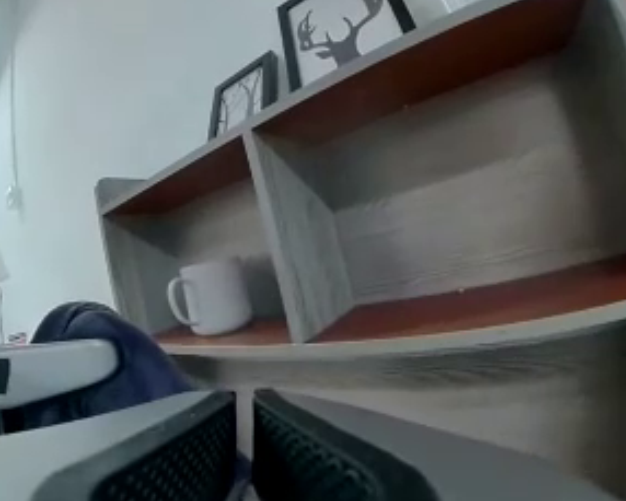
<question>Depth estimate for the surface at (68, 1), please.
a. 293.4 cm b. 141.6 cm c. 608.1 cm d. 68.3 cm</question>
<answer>d. 68.3 cm</answer>
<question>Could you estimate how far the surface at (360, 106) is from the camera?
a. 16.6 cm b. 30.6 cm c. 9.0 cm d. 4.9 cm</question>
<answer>b. 30.6 cm</answer>
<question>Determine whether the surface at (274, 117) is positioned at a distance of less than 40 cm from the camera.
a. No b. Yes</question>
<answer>b. Yes</answer>
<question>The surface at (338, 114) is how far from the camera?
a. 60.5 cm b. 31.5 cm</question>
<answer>b. 31.5 cm</answer>
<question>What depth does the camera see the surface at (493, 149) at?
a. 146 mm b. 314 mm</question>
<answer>b. 314 mm</answer>
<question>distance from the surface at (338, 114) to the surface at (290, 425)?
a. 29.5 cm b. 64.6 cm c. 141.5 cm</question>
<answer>a. 29.5 cm</answer>
